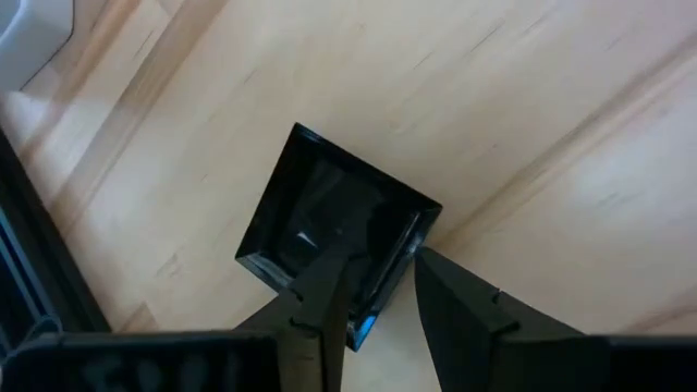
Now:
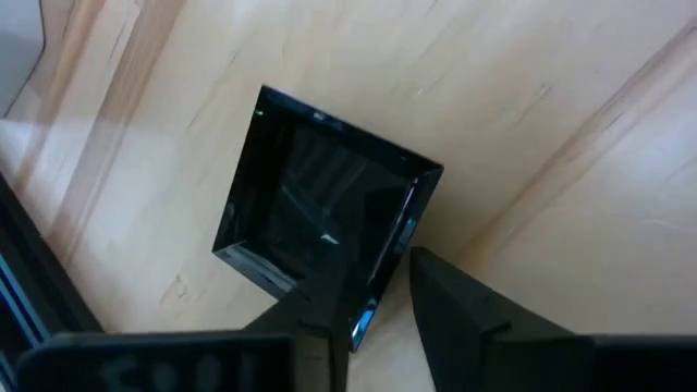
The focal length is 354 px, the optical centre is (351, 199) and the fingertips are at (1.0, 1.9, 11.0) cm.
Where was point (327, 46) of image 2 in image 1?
[332, 80]
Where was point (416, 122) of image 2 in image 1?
[397, 152]
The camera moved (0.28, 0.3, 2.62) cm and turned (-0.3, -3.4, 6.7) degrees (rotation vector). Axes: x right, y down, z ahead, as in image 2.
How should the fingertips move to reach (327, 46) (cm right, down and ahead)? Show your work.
In image 1: (332, 80)
Lens distortion: small
With the camera's turn undone = (332, 80) rotated by (0.3, 3.4, -6.7) degrees = (339, 80)
Disparity in y = 80 − 46 = 34 px
Pixels from centre = 80 − 199 = -119 px
Depth = (focal length × move down − pixels from centre × move ahead) / disparity = (354 × 0.3 − (-119) × 2.62) / 34 = (106.2 − (-311.78)) / 34 = 417.98 / 34 = 12.3 cm
Right of the camera = (x − centre x) × depth / focal length = (327 − 351) × 12.3 / 354 = -0.8 cm
Down from the camera = (y − centre y) × depth / focal length = (46 − 199) × 12.3 / 354 = -5.3 cm
From the fingertips = (right, down, depth) − fingertips = (-0.8, -5.3, 12.3) − (1.0, 1.9, 11.0) = (-1.8, -7.2, 1.3) cm
Would closing now pinch that exact spot? no
